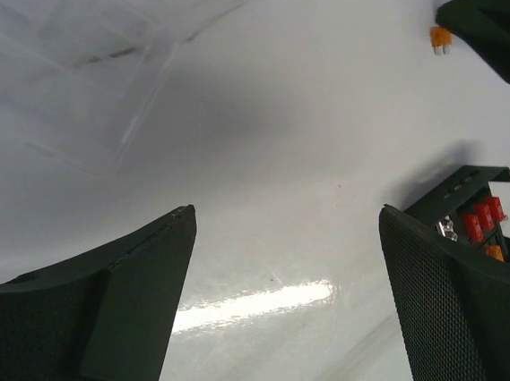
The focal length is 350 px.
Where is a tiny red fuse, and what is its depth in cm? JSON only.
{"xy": [471, 220], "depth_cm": 23.6}
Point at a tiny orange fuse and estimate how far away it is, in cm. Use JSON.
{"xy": [441, 38], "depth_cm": 25.0}
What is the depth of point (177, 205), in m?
0.181
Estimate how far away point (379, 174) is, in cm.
23.7
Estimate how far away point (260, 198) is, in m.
0.200
